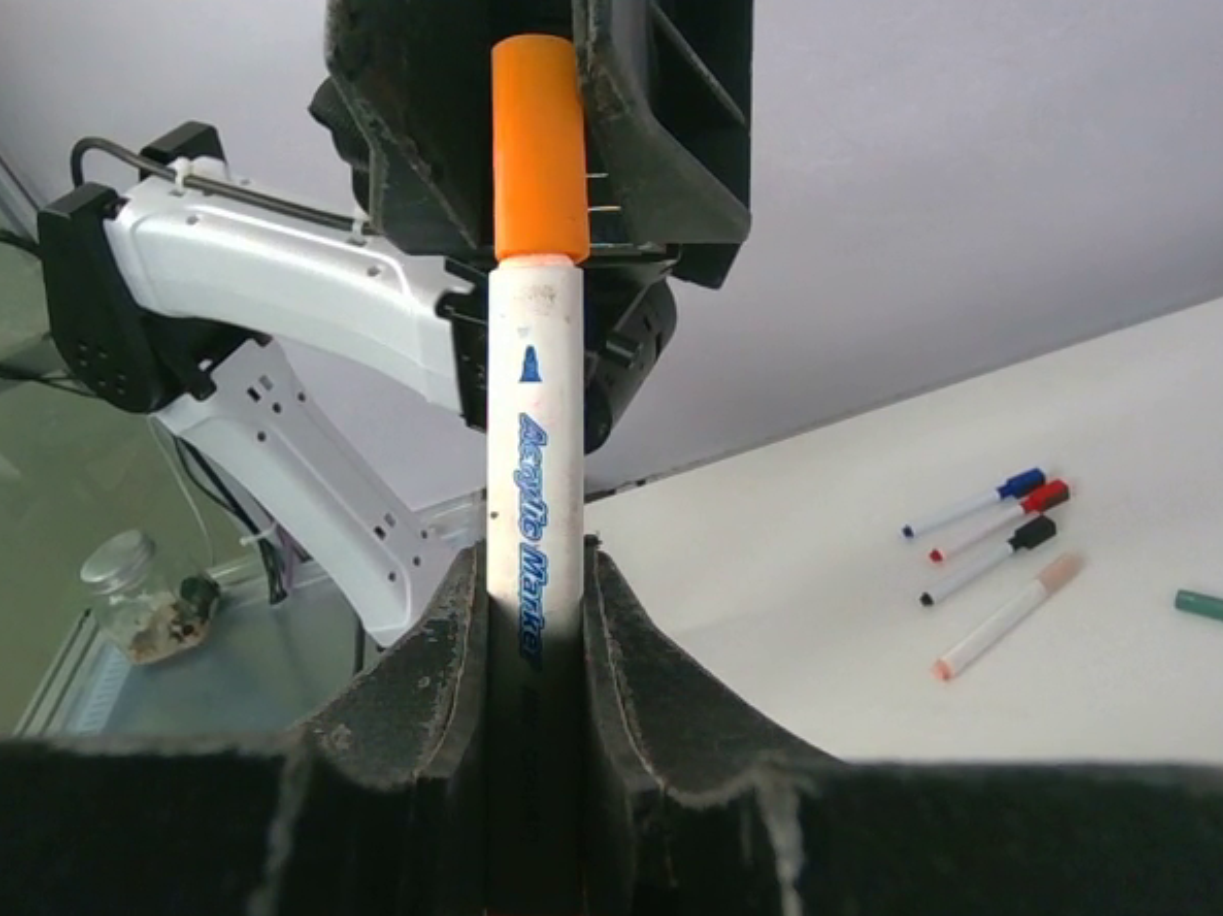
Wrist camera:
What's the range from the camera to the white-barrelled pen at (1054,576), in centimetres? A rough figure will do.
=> Roughly 57 centimetres
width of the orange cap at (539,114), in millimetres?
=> Roughly 12 millimetres
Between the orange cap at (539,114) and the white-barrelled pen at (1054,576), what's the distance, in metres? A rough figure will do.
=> Roughly 0.56 metres
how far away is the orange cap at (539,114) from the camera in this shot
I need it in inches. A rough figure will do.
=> Roughly 5 inches
